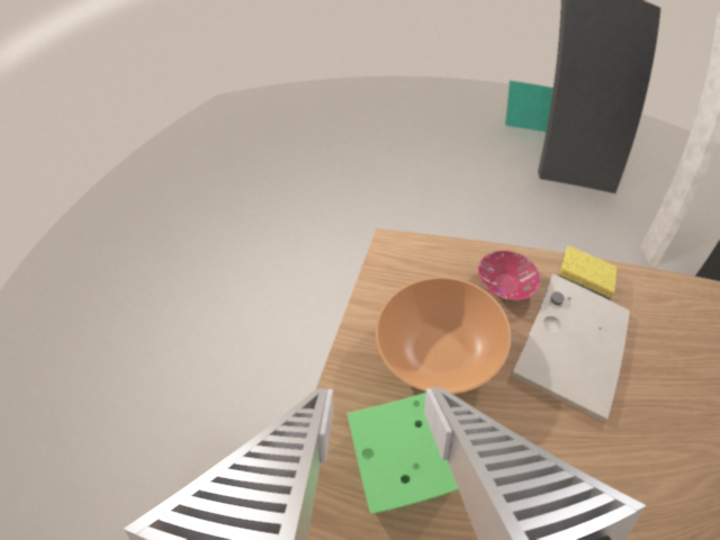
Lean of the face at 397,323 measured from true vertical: 41 deg
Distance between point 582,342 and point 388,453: 13.2 inches
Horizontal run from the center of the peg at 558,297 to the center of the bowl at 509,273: 3.6 inches
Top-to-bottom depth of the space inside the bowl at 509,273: 1.1 inches
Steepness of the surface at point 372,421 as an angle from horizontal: 0 deg
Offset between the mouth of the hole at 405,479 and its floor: 0.6 inches
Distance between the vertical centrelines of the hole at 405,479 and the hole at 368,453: 1.8 inches
